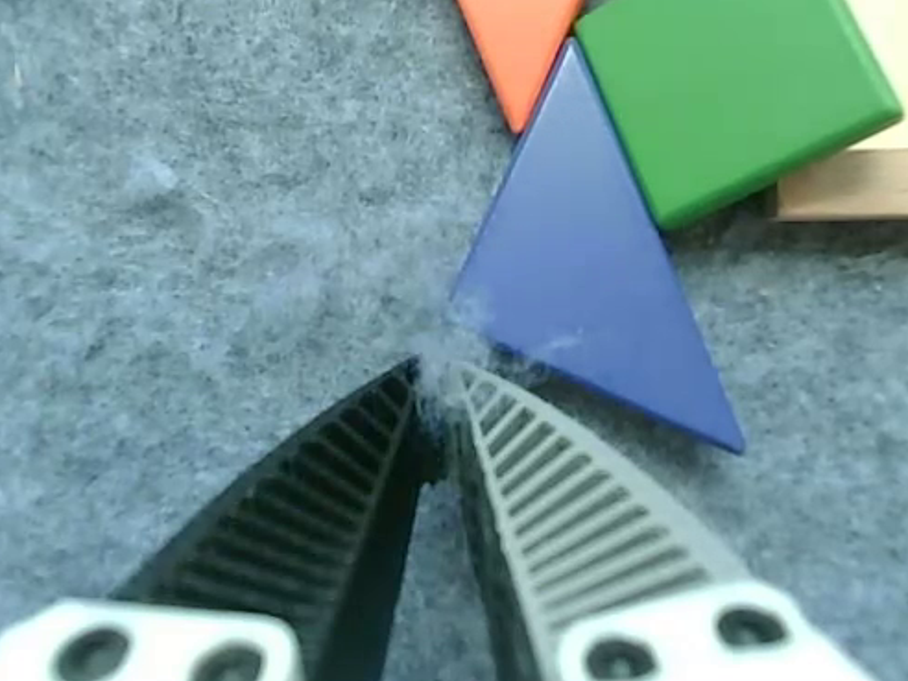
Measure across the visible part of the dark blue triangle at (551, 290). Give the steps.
Physical size ≈ 3.0 cm
Opposite edges: (471, 326), (662, 243)
Size in pixels = √((662 - 471)² + (326 - 243)²) = 208 px
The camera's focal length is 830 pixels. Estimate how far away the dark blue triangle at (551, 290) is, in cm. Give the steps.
Distance from the camera = focal length · physical size / size in pixels = 830 · 3.0 / 208 = 12.0 cm
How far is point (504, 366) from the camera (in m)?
0.125
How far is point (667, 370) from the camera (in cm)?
11.9
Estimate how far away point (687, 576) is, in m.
0.081
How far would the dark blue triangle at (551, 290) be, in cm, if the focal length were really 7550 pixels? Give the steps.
Distance from the camera = focal length · physical size / size in pixels = 7550 · 3.0 / 208 = 108.9 cm
